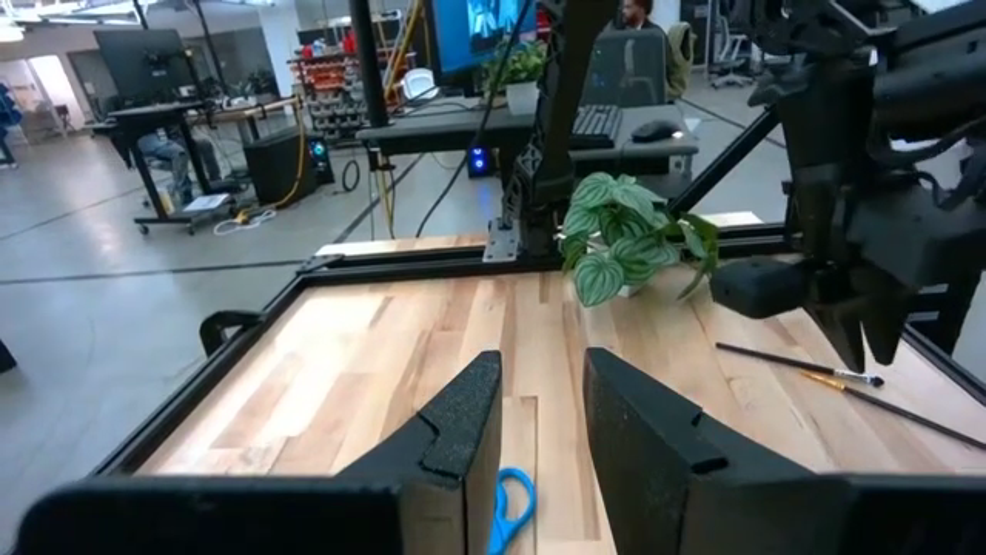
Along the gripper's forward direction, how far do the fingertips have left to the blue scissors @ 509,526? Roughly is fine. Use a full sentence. The forward distance from the fingertips along the gripper's pointing direction to the blue scissors @ 509,526 is 17 cm.
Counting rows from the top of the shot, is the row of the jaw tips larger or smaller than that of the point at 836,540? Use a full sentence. The row number is smaller for the jaw tips.
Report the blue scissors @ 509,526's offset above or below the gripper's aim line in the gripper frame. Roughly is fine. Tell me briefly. Move 22 cm down.
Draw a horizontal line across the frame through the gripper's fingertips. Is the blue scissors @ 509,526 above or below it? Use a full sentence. The blue scissors @ 509,526 appears below the gripper's fingertips in the frame.
